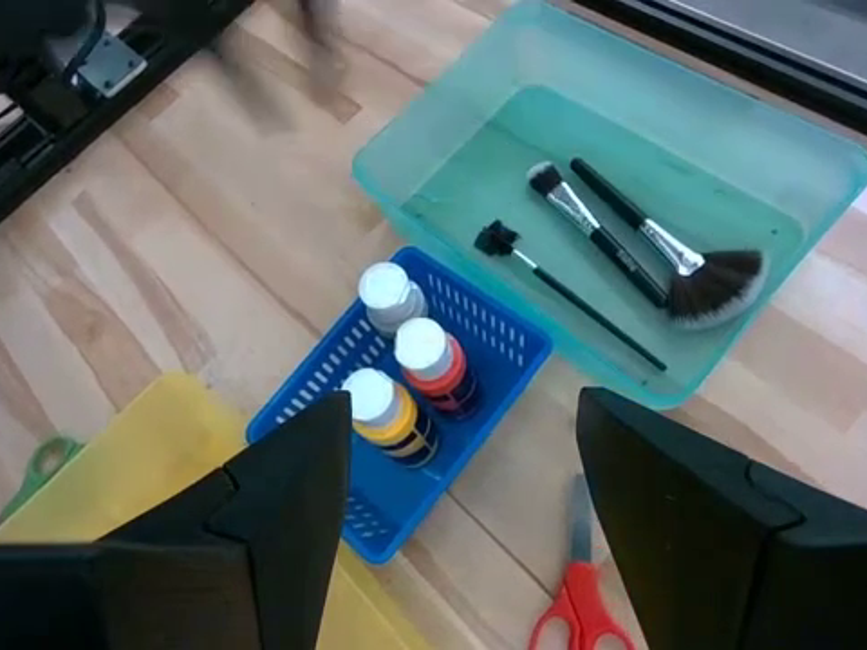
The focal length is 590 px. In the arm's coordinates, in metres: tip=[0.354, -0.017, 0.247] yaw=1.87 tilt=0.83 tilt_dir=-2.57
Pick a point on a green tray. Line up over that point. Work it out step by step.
Green tray: pixel (786, 154)
Where the gripper would land: (567, 534)
Offset right in the image ≈ 0.151 m
Offset up in the image ≈ 0.209 m
Image right, in the arm's axes = (cos(yaw), sin(yaw)) = (cos(1.87), sin(1.87)) = (-0.295, 0.956)
Image up, in the arm's axes = (-sin(yaw), cos(yaw)) = (-0.956, -0.295)
Move = offset right × image right + offset up × image up = 0.151 × (-0.295, 0.956) + 0.209 × (-0.956, -0.295) = (-0.244, 0.083) m
New position = tip + move = (0.354, -0.017) + (-0.244, 0.083) = (0.110, 0.066) m
Distance to move = √((-0.244)² + 0.083²) = 0.258 m
Lined up already (within 0.02 m)? 0.258 ≥ 0.02, so no
